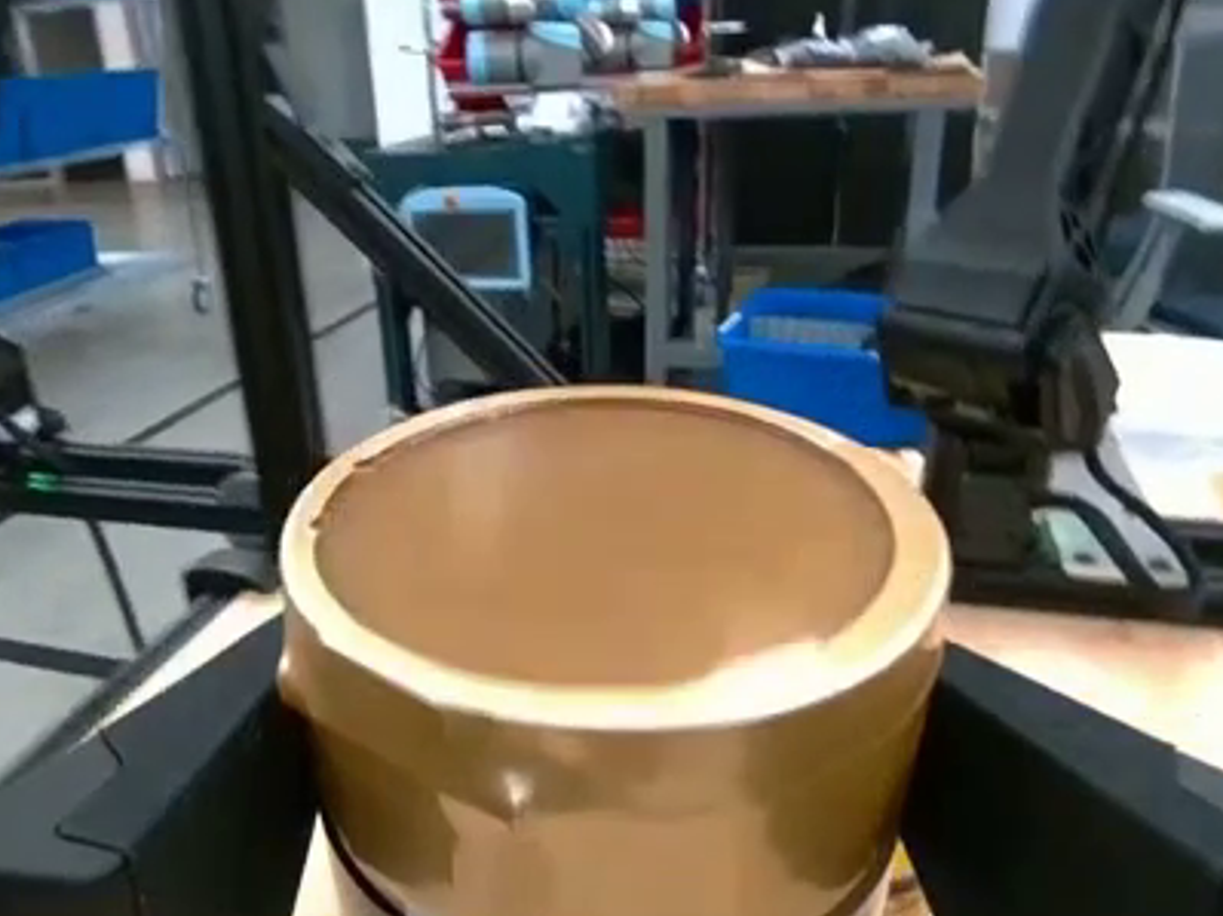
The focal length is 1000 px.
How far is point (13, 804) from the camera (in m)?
0.064
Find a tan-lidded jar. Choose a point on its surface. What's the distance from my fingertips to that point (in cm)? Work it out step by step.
Where the fingertips would meet: pixel (607, 663), depth ~ 10.9 cm
Tan-lidded jar: pixel (614, 574), depth ~ 11.5 cm
Forward = object depth - fingertip depth = 11.5 - 10.9 = 0.6 cm
Right of the fingertips ~ 0.1 cm
Down from the fingertips ~ -0.9 cm
Total distance = sqrt(forward**2 + right**2 + down**2) = sqrt(0.6**2 + 0.1**2 + (-0.9)**2) = 1.1 cm
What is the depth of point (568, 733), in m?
0.067
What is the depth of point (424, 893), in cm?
7.7
